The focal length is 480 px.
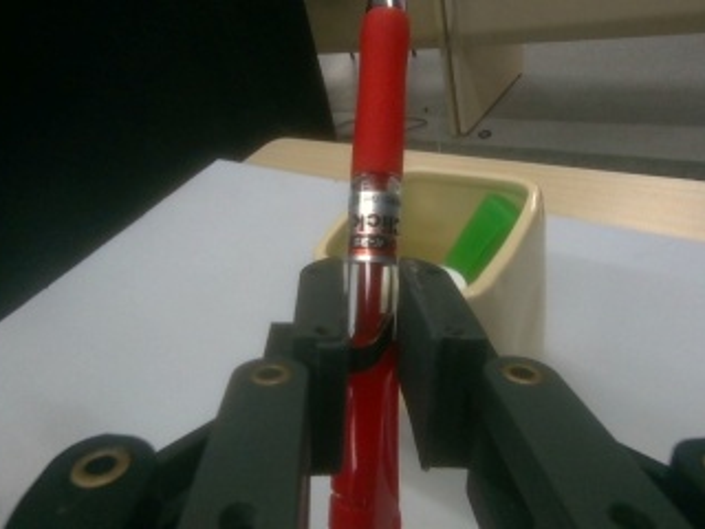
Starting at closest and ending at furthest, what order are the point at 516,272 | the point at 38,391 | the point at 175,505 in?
1. the point at 175,505
2. the point at 516,272
3. the point at 38,391

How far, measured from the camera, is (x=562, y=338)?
283mm

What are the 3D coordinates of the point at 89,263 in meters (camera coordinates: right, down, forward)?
(-0.274, -0.001, 0.481)

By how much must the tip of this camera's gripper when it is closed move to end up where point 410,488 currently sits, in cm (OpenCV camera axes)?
(2.6, 10.2, 12.5)

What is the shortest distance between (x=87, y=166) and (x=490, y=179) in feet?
3.771

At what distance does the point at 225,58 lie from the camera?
1.335 meters

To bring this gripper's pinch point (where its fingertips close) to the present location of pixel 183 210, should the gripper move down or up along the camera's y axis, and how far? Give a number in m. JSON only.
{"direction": "up", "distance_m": 0.068}

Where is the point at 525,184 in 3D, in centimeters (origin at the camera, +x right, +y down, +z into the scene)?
(7.5, -3.5, 21.3)

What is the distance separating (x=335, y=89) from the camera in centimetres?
249.9

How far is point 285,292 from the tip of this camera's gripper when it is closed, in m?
0.269

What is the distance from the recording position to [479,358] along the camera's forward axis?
7.5cm

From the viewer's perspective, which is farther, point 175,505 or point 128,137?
point 128,137

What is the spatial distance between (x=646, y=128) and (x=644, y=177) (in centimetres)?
143.1

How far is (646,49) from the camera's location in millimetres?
2021

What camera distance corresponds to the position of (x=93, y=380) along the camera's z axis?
13.75 inches

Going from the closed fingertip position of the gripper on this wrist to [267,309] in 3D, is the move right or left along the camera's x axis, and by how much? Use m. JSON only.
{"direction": "left", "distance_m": 0.068}

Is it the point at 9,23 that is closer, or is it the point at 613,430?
the point at 613,430

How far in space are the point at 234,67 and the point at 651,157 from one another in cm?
126.4

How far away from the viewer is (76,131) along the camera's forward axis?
1082 mm

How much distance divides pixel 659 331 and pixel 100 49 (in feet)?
4.088

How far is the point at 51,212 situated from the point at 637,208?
3.783ft

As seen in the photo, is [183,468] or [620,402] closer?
[183,468]

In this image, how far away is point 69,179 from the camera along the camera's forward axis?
1.089m

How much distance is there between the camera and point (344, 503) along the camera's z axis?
0.292 feet

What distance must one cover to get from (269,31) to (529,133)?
97.2 centimetres

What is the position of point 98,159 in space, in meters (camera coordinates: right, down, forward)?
(-0.622, -0.256, 1.132)

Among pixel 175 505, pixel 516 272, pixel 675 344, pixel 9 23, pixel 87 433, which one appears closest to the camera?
pixel 175 505
